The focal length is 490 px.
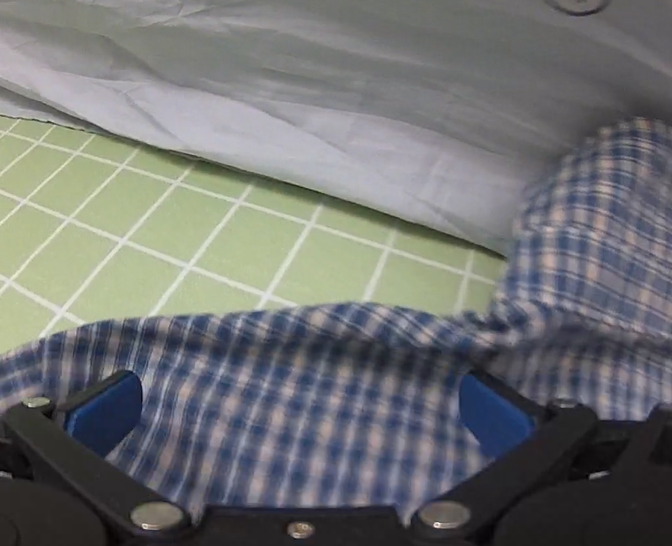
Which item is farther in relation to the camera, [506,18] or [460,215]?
[460,215]

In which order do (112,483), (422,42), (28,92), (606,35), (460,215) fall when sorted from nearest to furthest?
(112,483) → (606,35) → (422,42) → (460,215) → (28,92)

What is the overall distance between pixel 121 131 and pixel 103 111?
0.018 m

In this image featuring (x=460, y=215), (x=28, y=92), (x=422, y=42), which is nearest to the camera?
(x=422, y=42)

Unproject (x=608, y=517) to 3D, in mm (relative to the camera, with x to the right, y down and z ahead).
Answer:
(36, 33, 52)

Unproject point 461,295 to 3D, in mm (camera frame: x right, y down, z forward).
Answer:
(55, 10, 210)

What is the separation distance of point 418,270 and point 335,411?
8.1cm

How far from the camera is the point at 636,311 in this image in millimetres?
147

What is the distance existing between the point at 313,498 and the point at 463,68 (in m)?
0.162

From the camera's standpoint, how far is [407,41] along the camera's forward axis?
6.75 inches

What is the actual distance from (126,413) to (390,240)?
148 millimetres

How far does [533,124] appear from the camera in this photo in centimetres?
17.7

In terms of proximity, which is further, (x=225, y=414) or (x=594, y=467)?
(x=225, y=414)

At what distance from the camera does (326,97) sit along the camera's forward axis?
0.205 m

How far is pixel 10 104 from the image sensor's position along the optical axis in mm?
262

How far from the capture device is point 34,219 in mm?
219

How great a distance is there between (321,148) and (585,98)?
0.390 feet

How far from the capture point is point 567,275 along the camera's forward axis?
0.148 meters

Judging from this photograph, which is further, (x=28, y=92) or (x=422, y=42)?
(x=28, y=92)

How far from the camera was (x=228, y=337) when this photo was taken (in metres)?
0.171

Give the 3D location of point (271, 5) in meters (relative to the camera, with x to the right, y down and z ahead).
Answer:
(-0.025, -0.109, 0.177)

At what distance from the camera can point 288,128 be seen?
0.730 feet
